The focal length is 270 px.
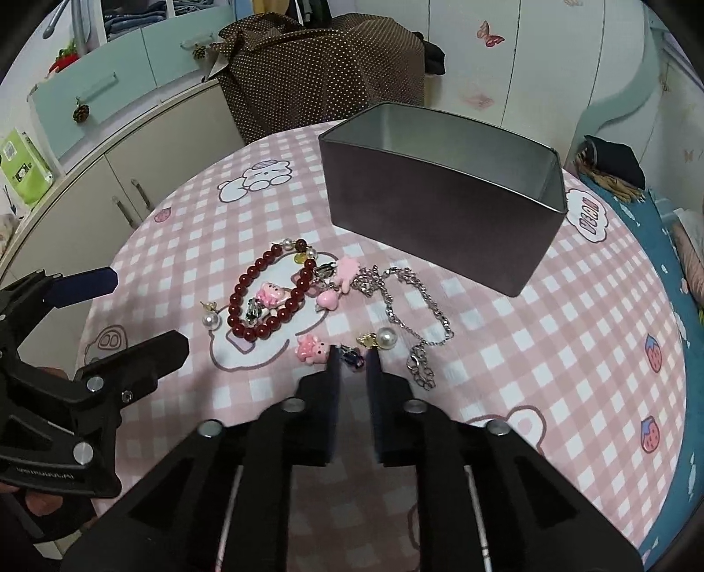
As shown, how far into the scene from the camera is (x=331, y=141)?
137 mm

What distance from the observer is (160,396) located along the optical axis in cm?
12.3

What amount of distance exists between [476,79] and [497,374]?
1.32 metres

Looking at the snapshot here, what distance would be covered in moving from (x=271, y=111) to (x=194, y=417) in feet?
2.75

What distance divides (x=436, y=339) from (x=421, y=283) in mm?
37

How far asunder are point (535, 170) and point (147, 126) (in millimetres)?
816

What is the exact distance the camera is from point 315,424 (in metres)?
0.07

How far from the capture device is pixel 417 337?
138mm

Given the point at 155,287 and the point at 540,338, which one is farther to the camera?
the point at 155,287

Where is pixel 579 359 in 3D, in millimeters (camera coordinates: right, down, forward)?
(137, 44, 117)

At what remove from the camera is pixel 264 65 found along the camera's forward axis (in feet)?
1.78

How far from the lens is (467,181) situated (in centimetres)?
11.2

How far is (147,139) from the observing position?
0.49m

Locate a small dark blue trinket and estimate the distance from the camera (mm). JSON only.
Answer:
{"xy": [352, 357], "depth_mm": 133}

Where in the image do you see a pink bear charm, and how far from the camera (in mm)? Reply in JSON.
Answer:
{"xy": [311, 350], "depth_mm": 137}

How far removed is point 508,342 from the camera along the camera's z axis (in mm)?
130

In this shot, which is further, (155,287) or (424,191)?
(155,287)

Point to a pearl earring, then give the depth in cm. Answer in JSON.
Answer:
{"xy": [386, 339], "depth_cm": 13.3}

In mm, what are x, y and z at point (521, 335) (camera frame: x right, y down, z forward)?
(97, 28, 132)

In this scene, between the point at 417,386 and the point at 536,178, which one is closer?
the point at 417,386
